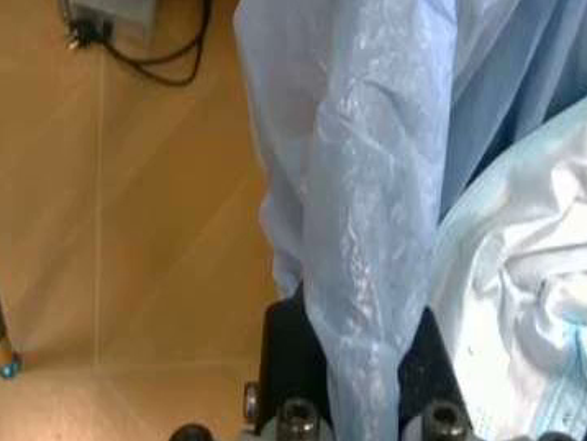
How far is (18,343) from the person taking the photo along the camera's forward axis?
774 mm

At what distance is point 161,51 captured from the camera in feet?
3.18

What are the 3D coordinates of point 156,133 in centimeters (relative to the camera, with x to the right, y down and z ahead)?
(-23.0, -10.9, 92.0)

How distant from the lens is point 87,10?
926 millimetres

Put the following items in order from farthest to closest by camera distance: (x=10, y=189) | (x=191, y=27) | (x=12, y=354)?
(x=191, y=27), (x=10, y=189), (x=12, y=354)

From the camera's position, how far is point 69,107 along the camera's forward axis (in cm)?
90.5

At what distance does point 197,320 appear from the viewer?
0.83 m

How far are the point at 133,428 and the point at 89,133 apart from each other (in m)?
0.38

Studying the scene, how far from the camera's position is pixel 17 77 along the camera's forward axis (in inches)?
35.66

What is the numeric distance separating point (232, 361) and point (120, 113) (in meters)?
0.37

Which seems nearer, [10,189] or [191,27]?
[10,189]

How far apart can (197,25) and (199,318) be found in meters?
0.42

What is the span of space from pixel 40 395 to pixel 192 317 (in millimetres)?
235

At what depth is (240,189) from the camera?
36.07 inches

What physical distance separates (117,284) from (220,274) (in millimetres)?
161

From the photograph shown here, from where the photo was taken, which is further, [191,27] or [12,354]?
[191,27]

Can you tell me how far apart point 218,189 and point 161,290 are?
16.4 cm

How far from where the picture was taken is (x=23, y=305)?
79.2 centimetres

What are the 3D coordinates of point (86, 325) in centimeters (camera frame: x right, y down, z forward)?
(-31.2, 12.0, 79.9)

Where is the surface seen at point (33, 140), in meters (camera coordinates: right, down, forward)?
(-0.420, -0.096, 0.877)

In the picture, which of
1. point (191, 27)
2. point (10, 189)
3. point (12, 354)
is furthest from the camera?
point (191, 27)

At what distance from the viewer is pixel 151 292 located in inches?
32.78
